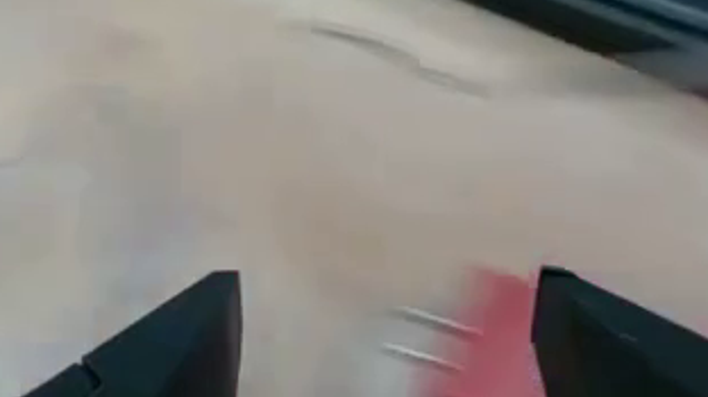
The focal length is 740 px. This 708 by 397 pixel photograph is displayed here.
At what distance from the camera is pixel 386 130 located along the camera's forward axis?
0.978 feet

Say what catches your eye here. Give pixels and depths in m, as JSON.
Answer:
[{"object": "red block", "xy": [493, 386], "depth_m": 0.190}]

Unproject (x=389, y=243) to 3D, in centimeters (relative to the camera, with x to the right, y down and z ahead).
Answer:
(1.2, 1.6, 26.1)

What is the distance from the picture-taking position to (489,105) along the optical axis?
0.296 metres

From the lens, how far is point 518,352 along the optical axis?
0.194m

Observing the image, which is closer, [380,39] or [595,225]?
[595,225]

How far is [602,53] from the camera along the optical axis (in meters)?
0.301

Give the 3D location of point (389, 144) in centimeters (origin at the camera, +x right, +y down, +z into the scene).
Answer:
(1.3, -2.2, 29.3)

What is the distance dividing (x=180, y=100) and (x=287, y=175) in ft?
0.258

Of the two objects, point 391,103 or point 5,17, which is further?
point 5,17

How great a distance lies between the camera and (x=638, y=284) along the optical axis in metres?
0.233

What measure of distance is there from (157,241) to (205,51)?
118mm

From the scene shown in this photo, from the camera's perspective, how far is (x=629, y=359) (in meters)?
0.080

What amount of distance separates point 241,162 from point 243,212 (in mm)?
28

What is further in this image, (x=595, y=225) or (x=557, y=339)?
(x=595, y=225)

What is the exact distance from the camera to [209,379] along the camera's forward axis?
0.086 metres

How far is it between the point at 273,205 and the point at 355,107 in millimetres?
58

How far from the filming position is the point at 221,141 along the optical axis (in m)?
0.311
